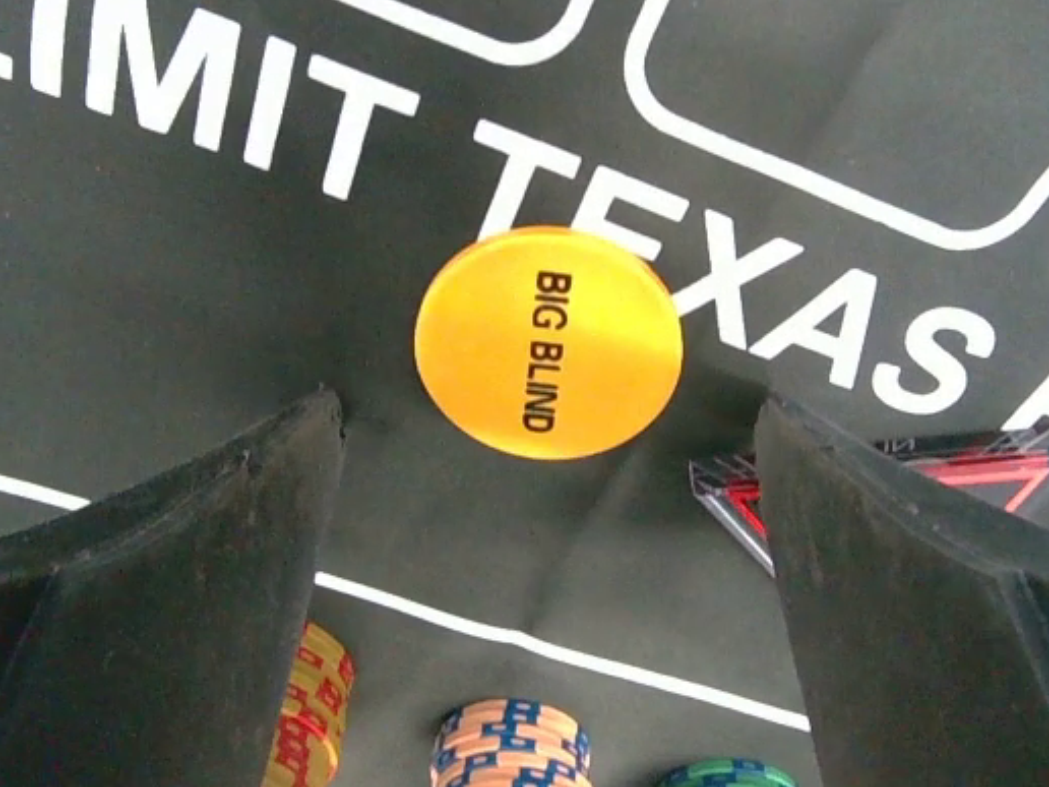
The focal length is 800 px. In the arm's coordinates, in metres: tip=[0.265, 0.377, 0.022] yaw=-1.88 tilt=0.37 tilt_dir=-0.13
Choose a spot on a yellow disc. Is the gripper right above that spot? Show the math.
Yellow disc: at (547, 330)
Going straight down, the gripper lands at: (544, 414)
Error right in the picture ≈ 0.001 m
Error up in the picture ≈ 0.018 m
Picture right, in the arm's axes = (cos(yaw), sin(yaw)) = (cos(-1.88), sin(-1.88)) = (-0.304, -0.953)
Picture up, in the arm's axes = (-sin(yaw), cos(yaw)) = (0.953, -0.304)
Move = error right · picture right + error up · picture up = 0.001 · (-0.304, -0.953) + 0.018 · (0.953, -0.304) = (0.017, -0.006) m
Target = tip + move = (0.265, 0.377) + (0.017, -0.006) = (0.282, 0.371) m
Length of the move = √(0.017² + (-0.006)²) = 0.018 m
Lined up (within 0.02 m)? 0.018 < 0.02, so yes
